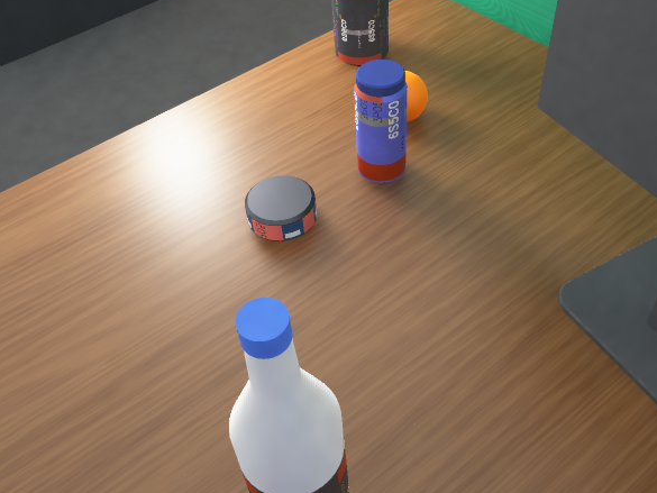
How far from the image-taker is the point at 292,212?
2.684ft

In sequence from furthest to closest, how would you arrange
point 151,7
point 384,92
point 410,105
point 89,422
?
1. point 151,7
2. point 410,105
3. point 384,92
4. point 89,422

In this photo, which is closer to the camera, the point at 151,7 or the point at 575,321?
the point at 575,321

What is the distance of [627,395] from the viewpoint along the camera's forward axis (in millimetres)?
673

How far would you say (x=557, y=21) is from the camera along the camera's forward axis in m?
0.691

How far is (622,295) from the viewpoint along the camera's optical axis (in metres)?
0.739

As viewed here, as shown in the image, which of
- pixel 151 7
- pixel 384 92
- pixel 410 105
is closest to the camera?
pixel 384 92

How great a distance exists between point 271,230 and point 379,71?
0.221 metres

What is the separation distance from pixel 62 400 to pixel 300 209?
32.8 centimetres

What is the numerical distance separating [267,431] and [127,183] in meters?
0.576

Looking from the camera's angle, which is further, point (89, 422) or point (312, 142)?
point (312, 142)

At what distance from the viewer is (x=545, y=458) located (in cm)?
63.6

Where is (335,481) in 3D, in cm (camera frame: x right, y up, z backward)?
(0.5, -16.3, -49.0)

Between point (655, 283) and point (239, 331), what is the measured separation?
538mm

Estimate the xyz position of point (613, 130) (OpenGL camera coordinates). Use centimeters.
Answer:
(27.6, 11.2, -68.3)

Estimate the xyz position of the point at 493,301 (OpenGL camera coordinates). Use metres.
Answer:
(0.177, -0.059, -0.758)

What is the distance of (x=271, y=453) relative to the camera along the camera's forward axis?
1.444 feet

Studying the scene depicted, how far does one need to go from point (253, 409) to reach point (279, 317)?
0.259 feet

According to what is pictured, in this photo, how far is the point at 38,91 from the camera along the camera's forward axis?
2.154m

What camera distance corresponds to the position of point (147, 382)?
71.7 cm

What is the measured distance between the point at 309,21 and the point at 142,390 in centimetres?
184.5

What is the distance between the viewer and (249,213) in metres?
0.825
